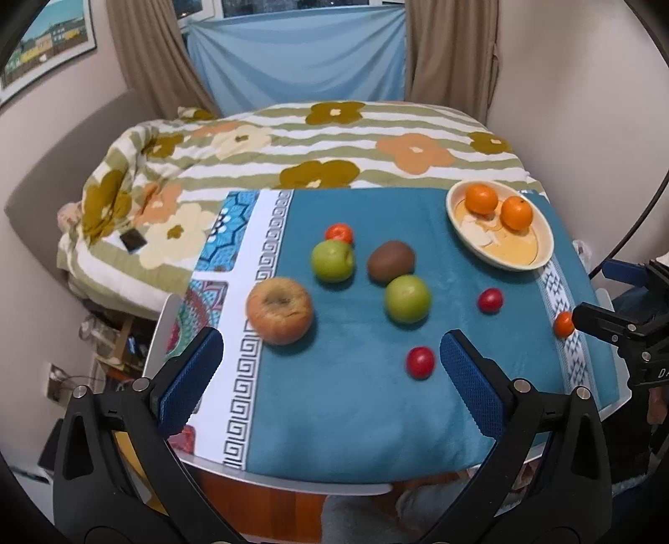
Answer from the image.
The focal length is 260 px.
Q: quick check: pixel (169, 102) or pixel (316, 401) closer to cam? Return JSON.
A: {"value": "pixel (316, 401)"}
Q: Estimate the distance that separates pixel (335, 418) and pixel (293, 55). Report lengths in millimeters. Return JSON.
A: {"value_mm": 1638}
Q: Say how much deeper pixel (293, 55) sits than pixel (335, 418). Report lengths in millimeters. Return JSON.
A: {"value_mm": 927}
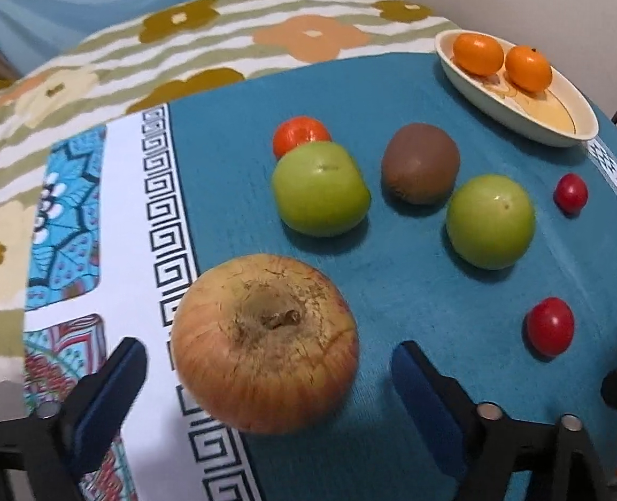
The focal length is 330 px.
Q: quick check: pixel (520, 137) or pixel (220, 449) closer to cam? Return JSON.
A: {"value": "pixel (220, 449)"}
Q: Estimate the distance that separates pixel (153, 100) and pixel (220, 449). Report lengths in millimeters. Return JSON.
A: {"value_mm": 657}
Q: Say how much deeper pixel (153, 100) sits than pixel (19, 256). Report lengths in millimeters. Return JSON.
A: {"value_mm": 186}
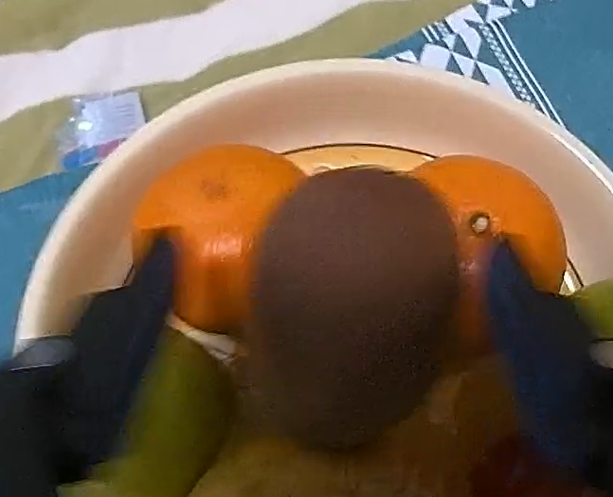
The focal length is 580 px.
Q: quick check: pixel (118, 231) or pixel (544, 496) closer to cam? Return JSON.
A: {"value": "pixel (544, 496)"}
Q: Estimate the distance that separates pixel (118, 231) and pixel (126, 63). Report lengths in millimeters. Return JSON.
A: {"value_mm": 329}
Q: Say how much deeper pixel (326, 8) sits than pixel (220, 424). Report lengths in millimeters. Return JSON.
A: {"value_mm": 321}
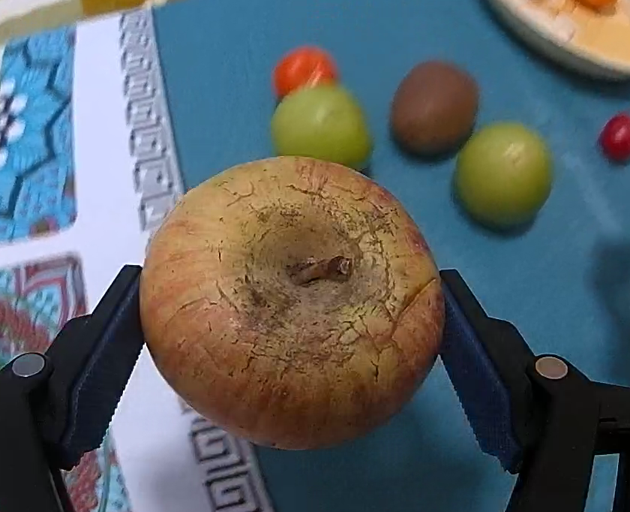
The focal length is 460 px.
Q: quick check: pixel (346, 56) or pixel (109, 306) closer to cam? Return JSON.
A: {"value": "pixel (109, 306)"}
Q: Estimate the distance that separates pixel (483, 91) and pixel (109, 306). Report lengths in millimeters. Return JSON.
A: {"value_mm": 272}
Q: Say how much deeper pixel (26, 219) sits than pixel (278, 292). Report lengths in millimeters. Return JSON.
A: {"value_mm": 141}
